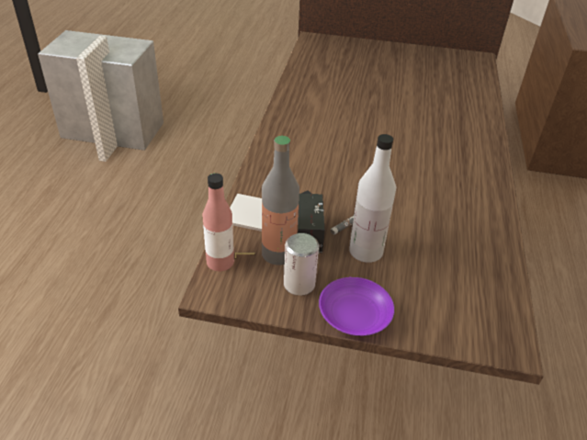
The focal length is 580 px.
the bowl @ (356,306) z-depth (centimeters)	119
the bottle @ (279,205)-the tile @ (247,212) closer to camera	bottle
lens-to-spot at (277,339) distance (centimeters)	190
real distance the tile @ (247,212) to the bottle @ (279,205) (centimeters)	24
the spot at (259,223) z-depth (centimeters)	135
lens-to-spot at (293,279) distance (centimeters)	117
